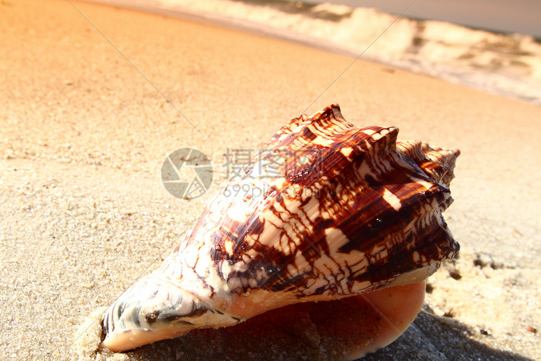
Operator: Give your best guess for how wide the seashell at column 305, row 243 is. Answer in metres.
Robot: Something like 0.072 metres.
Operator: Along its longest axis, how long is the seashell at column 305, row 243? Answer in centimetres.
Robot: Around 12.0 centimetres long.
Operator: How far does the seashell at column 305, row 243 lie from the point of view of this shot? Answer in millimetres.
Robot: Close to 179 millimetres.
